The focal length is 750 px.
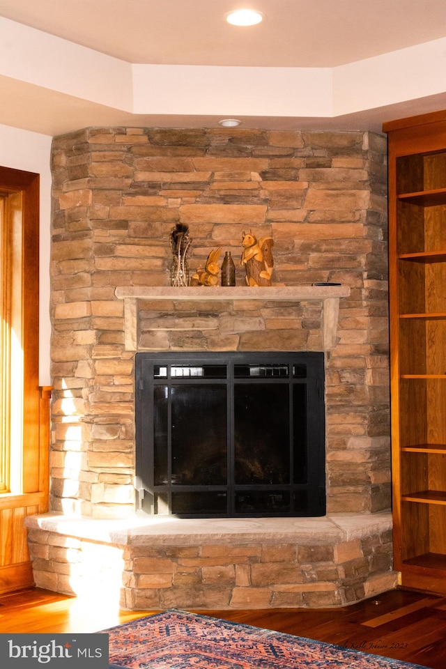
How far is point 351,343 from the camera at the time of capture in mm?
4340

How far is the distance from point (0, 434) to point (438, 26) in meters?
3.22

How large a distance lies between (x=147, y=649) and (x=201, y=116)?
107 inches

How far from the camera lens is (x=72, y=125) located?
4258mm

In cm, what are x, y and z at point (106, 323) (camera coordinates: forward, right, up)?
(425, -66, 6)

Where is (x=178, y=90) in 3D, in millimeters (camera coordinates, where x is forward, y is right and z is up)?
(4051, -240, 1323)

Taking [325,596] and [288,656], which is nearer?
[288,656]

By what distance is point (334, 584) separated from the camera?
3896 millimetres

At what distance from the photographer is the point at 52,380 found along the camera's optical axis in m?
4.45

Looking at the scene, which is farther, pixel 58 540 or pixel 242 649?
pixel 58 540

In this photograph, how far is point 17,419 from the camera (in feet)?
14.3

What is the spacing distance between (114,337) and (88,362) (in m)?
0.21

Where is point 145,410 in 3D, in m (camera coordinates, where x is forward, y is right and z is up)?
(4.25, -0.44, -0.43)

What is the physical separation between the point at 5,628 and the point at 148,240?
2158 millimetres

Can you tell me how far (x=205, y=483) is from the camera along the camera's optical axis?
4250mm

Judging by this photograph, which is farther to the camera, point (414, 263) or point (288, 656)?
point (414, 263)

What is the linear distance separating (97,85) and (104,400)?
1.71 metres

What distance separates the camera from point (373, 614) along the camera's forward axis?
373 centimetres

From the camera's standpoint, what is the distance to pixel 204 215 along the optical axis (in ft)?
14.1

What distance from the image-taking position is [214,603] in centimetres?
385

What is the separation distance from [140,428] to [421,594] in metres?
1.80
